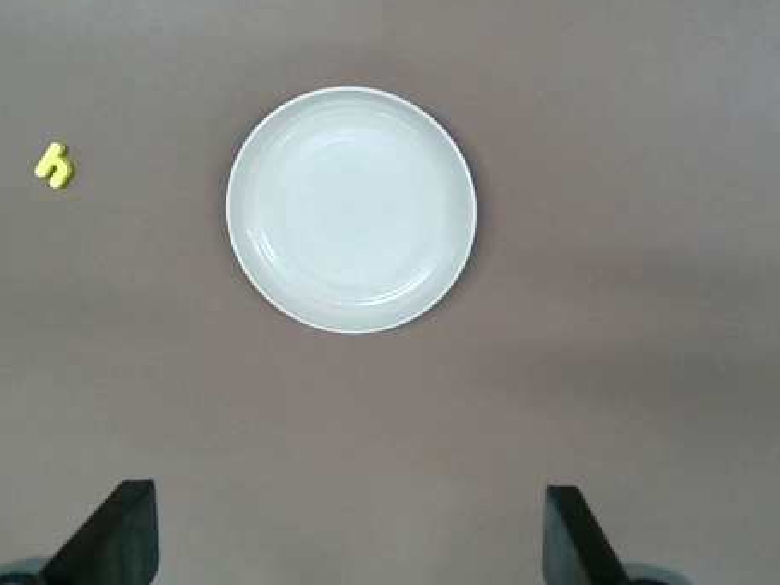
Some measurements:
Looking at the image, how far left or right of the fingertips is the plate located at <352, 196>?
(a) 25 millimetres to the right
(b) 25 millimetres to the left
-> b
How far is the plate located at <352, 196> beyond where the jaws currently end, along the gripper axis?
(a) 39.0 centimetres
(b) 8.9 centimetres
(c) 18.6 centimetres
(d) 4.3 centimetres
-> a
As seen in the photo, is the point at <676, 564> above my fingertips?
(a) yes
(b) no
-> b
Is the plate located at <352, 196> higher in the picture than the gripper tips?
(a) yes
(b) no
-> a
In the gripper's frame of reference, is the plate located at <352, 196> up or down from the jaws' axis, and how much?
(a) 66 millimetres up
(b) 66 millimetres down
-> a
